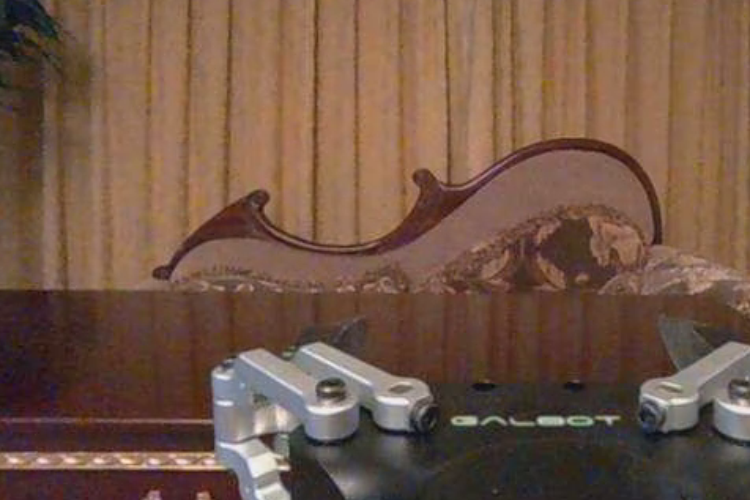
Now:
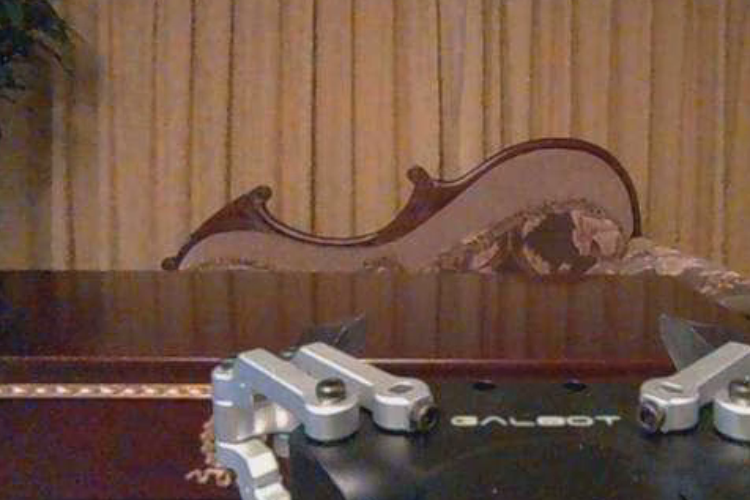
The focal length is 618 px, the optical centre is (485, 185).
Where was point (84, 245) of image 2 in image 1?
[76, 250]
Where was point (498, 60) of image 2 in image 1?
[509, 57]
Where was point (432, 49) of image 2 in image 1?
[439, 46]
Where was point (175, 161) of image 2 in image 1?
[171, 164]
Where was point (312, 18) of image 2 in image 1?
[314, 13]
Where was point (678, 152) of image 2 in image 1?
[699, 153]
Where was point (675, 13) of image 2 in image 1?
[695, 7]
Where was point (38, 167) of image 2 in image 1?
[29, 171]
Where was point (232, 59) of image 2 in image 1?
[230, 56]
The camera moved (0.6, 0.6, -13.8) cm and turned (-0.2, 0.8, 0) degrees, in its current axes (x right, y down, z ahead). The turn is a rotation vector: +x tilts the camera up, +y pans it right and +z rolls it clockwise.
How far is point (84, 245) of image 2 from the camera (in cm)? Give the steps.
Same point in image 1: (76, 250)
Lens distortion: small
With the camera's turn undone = (76, 250) rotated by (0.2, -0.8, 0) degrees = (64, 248)
Shift in x = 64 − 84 = -20 px
Pixels from centre = 64 − 485 = -421 px
Depth = (focal length × move right − pixels from centre × move ahead) / shift = (618 × 0.6 − (-421) × (-13.8)) / (-20) = (370.8 − 5809.8) / (-20) = -5439 / (-20) = 271.9 cm
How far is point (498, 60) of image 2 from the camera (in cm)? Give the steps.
Same point in image 1: (509, 57)
Lens distortion: small
With the camera's turn undone = (509, 57) rotated by (0.2, -0.8, 0) degrees = (500, 55)
Shift in y = 55 − 60 = -5 px, too small to triangulate
Depth by eye ≈ 274.1 cm
